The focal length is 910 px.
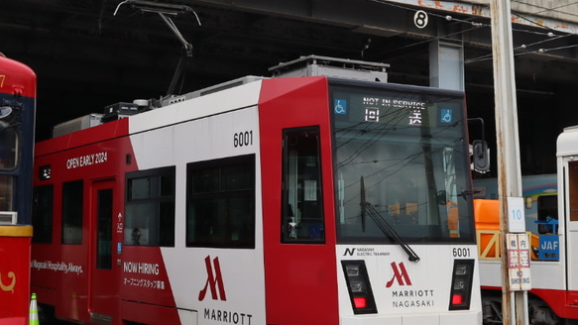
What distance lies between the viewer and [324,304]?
8305 mm

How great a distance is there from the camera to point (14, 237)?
708 centimetres

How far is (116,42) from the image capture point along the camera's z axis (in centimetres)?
1990

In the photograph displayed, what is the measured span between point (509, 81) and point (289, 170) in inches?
157

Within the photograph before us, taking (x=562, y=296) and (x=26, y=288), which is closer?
(x=26, y=288)

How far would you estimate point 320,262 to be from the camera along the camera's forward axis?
8352 millimetres

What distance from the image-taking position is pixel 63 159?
13.5 m

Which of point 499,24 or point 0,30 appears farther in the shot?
point 0,30

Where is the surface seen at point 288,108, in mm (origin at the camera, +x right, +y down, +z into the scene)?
(-13, -518, 8720)

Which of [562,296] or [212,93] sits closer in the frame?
[212,93]

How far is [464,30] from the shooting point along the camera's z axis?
62.8ft

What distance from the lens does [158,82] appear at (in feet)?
76.8

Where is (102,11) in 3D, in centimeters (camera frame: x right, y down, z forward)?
(-331, -268, 1591)

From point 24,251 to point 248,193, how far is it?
2574 millimetres

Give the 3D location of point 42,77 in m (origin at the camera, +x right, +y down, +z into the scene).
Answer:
(-6.31, -2.16, 22.86)

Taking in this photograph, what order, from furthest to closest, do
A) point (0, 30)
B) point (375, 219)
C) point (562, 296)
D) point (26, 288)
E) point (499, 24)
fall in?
point (0, 30) > point (562, 296) > point (499, 24) > point (375, 219) > point (26, 288)

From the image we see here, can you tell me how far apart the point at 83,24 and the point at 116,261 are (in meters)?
8.54

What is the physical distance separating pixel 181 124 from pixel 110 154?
6.59 feet

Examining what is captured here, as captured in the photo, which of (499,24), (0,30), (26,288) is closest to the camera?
(26,288)

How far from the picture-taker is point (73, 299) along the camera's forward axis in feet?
41.7

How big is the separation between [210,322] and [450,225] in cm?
268

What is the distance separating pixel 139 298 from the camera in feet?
36.0

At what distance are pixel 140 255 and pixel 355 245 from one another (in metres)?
3.47
